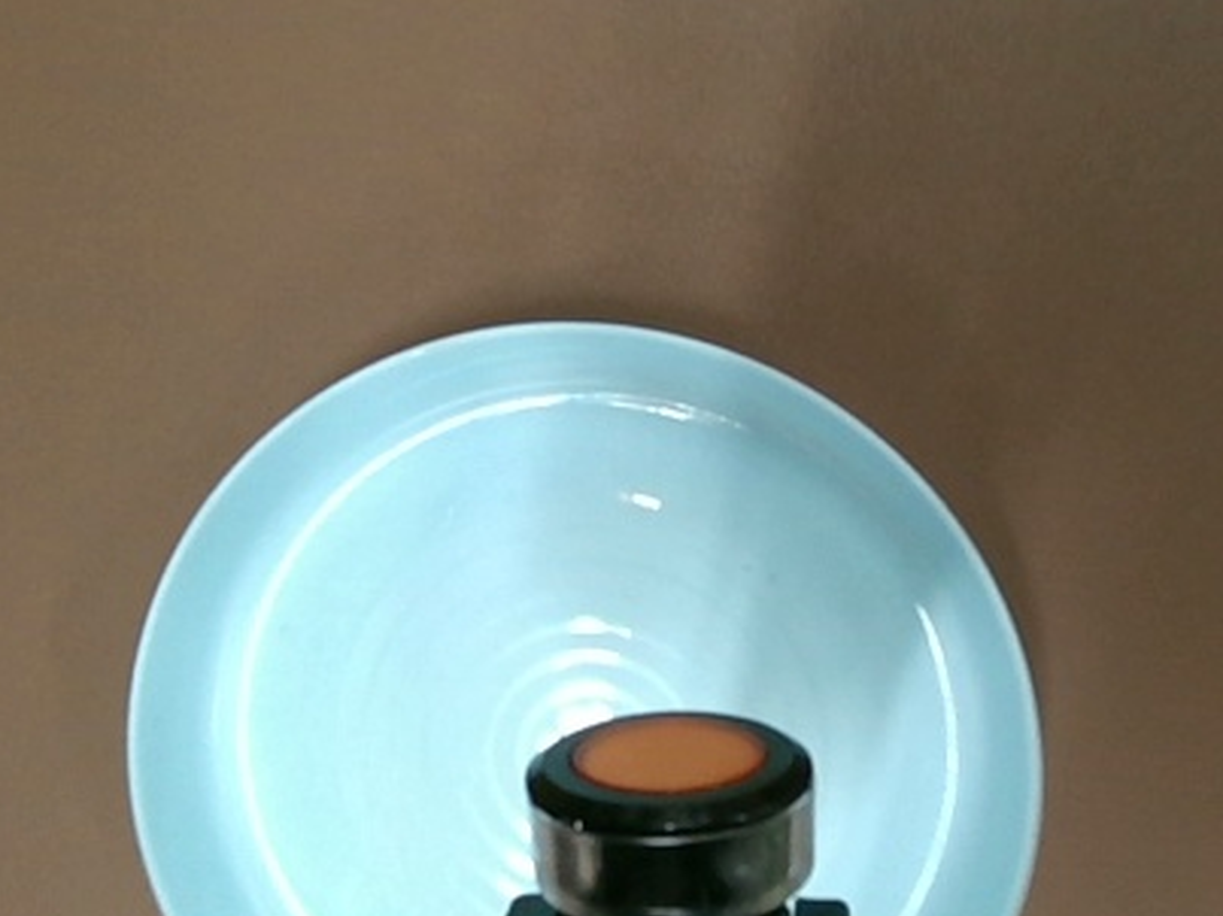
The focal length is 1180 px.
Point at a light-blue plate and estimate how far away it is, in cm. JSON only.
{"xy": [520, 535], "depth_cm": 24.3}
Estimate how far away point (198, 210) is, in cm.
23.8
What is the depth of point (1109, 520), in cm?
24.5
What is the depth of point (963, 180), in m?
0.23
